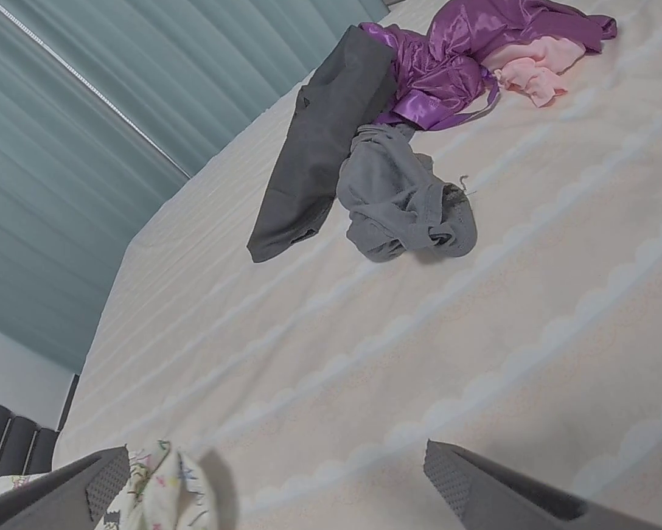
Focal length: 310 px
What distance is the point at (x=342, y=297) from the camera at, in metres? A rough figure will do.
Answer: 0.29m
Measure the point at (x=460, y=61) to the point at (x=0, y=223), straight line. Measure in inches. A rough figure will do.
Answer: 80in
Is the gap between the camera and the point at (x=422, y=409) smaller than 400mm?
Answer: Yes
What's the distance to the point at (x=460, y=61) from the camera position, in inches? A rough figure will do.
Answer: 14in
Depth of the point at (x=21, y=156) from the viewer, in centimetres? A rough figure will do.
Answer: 101cm
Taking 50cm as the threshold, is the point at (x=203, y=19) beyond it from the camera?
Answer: Yes
